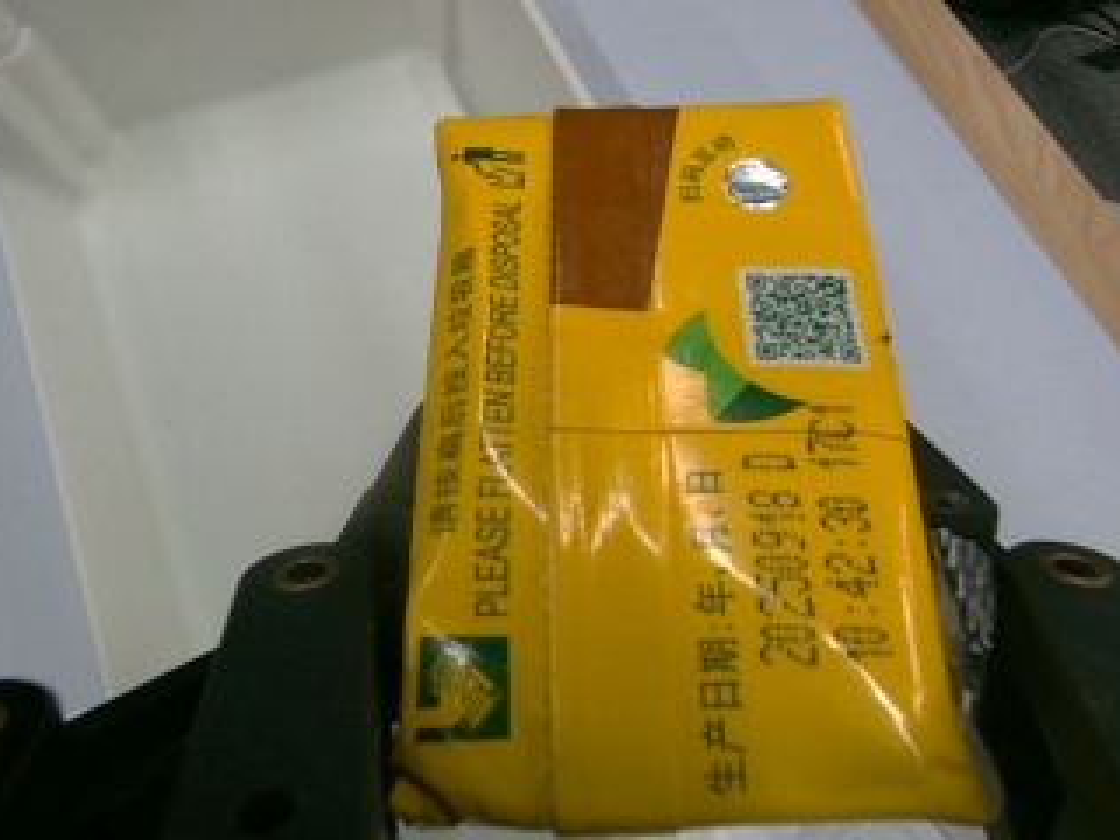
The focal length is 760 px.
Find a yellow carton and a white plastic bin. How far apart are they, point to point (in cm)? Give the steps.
Yellow carton: at (673, 645), depth: about 6.7 cm
White plastic bin: at (194, 131), depth: about 33.2 cm
Gap in the image plane: about 23.7 cm
Depth gap = 33.2 - 6.7 = 26.5 cm
Straight-line distance = sqrt(gap in the image plane^2 + depth gap^2) = sqrt(23.7^2 + 26.5^2) = 35.6 cm
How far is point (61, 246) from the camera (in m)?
0.30
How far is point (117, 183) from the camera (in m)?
0.32
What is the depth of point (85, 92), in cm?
30.7
